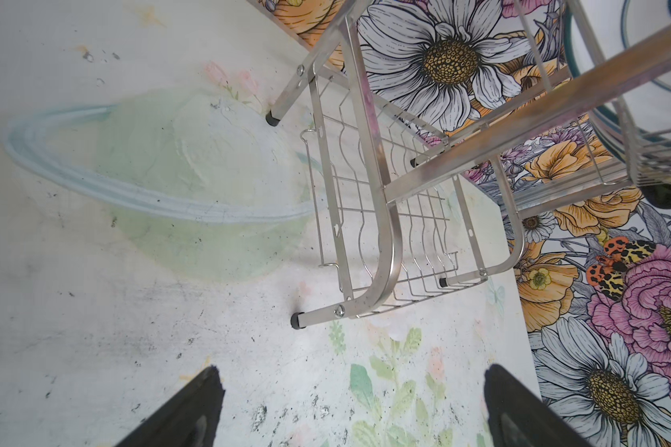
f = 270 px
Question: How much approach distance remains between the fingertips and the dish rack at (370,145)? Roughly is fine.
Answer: 0.15 m

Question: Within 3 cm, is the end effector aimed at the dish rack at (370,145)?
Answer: no

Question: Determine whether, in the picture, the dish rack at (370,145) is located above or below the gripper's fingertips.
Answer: above

